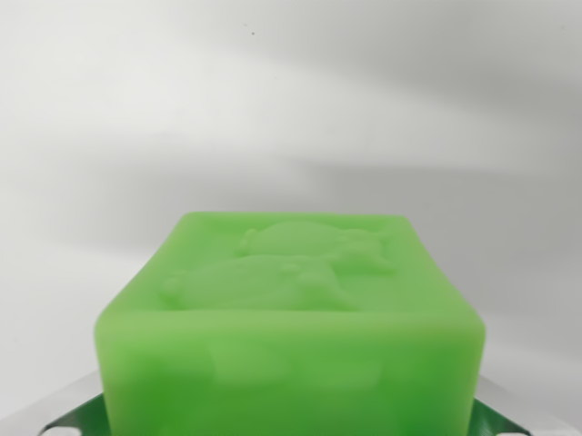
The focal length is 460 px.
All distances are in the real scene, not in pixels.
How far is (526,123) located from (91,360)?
0.197 metres

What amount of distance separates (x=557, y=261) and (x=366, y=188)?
8.1 cm

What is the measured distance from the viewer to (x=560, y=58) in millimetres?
160

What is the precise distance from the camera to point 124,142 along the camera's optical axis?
6.67 inches

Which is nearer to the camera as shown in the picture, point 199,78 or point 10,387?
point 199,78

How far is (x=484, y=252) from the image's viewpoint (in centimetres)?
18.1

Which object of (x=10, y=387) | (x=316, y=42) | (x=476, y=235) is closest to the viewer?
(x=316, y=42)

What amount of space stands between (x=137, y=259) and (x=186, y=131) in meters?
0.055

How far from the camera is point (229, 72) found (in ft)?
0.531

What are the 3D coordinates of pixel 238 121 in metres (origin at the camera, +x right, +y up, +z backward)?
(-0.022, 0.036, -0.167)

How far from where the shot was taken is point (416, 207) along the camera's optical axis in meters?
0.176

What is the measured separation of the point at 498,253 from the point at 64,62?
17.5 cm

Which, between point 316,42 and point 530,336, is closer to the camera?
point 316,42

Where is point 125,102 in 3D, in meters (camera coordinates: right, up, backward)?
(-0.062, 0.042, -0.165)

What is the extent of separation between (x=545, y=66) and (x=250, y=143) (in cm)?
10.6

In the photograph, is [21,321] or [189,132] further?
[21,321]

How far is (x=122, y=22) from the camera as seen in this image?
0.158 m

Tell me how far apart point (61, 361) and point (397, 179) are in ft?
0.523

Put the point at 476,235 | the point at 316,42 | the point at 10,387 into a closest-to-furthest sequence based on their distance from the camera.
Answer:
the point at 316,42 → the point at 476,235 → the point at 10,387

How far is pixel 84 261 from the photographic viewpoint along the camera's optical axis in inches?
7.22

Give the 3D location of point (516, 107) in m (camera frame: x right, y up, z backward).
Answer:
(0.077, 0.040, -0.165)

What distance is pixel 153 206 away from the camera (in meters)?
0.177

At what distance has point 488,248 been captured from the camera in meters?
0.180
